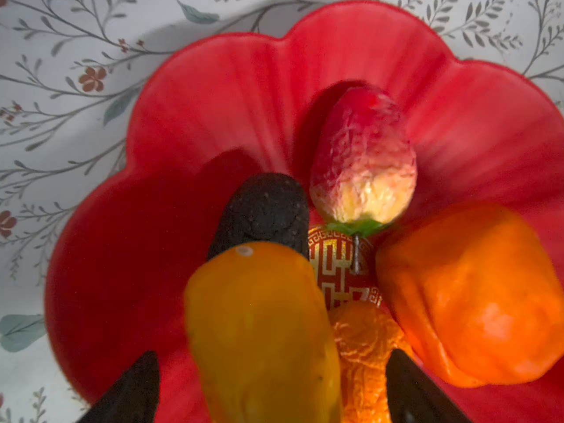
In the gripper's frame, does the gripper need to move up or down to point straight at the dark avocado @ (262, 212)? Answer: up
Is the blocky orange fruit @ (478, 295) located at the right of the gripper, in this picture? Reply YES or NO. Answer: YES
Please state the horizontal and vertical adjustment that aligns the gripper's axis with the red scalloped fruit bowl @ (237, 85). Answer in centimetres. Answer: left: 1.4 centimetres and up: 6.9 centimetres
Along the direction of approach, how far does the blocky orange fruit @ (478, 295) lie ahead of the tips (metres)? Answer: 0.022 metres
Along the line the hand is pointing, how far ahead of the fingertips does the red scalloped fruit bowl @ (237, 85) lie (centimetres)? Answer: 8.8 centimetres
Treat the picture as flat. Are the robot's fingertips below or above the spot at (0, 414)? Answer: above
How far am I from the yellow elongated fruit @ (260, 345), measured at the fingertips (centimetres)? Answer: 2.6 centimetres
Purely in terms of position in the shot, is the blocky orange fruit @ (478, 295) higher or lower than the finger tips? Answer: higher
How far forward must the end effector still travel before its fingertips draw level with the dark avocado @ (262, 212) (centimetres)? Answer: 5.1 centimetres
